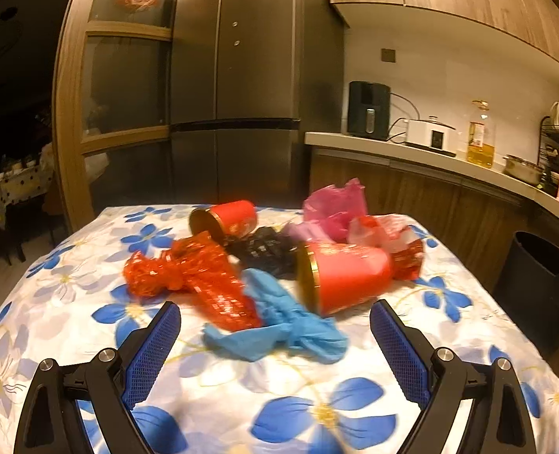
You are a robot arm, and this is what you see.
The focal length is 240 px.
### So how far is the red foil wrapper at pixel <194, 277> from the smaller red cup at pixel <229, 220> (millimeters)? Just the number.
111

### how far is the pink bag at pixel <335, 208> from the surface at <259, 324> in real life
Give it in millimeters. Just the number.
198

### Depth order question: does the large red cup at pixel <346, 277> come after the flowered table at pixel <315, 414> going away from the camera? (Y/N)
Y

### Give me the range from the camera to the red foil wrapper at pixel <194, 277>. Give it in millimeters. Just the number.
211

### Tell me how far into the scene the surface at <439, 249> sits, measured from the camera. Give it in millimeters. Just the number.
391

